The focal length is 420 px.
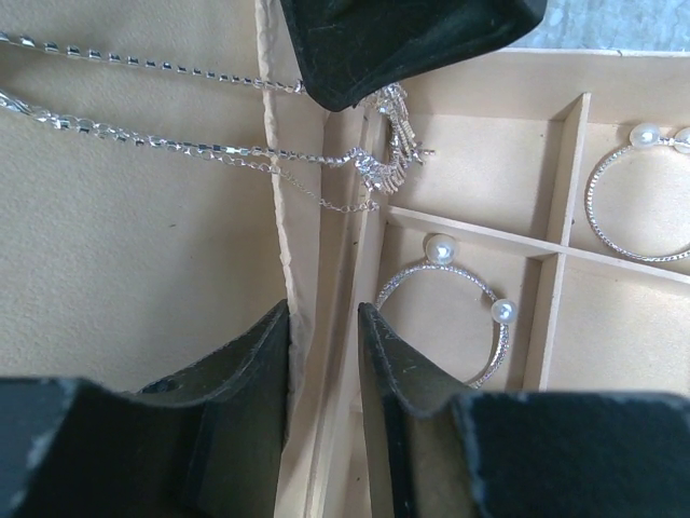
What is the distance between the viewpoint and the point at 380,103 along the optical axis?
0.17 m

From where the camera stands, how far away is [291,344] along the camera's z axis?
132 mm

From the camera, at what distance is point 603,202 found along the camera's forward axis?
0.21 metres

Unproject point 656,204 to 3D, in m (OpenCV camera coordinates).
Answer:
(0.152, -0.028, 0.203)

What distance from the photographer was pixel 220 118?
0.422 feet

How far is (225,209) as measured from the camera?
134 mm

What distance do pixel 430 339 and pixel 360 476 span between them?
79 millimetres

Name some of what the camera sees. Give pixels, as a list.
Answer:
- pearl-tipped wire bangle [399,278]

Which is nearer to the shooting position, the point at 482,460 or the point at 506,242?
the point at 482,460

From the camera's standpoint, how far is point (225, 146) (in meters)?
0.13

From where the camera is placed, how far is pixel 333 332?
0.543ft

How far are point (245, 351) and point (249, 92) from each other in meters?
0.08

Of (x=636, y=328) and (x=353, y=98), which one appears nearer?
(x=353, y=98)

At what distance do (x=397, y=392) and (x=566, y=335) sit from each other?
164 millimetres

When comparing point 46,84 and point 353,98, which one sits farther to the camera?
point 353,98

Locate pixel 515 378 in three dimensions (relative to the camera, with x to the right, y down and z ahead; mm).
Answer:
(83, 56, 203)

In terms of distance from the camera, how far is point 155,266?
11.7 centimetres

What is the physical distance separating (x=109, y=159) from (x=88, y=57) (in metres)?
0.02
